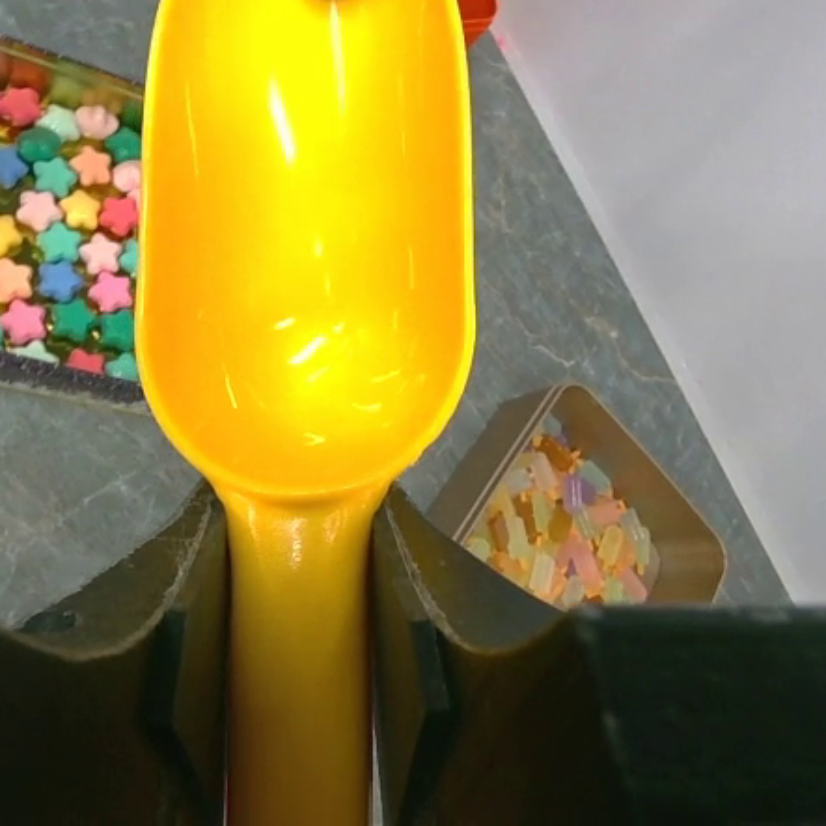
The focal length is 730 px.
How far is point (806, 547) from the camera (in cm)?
60.1
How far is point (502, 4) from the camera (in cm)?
62.5
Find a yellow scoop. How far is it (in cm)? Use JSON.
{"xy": [306, 248], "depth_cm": 14.1}
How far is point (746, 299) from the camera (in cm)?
56.4
